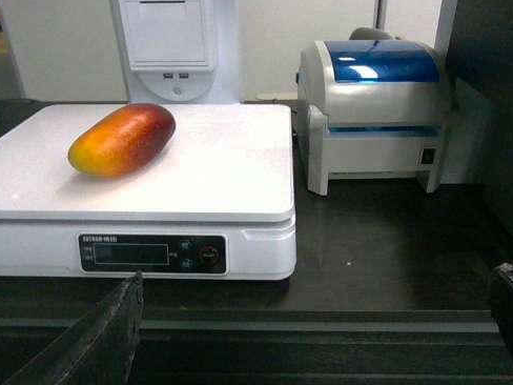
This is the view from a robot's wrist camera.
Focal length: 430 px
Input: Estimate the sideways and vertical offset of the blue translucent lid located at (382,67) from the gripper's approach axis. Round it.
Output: You'd move 11 cm to the right and 5 cm down.
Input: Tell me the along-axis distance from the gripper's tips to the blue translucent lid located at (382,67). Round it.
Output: 43 cm or so.
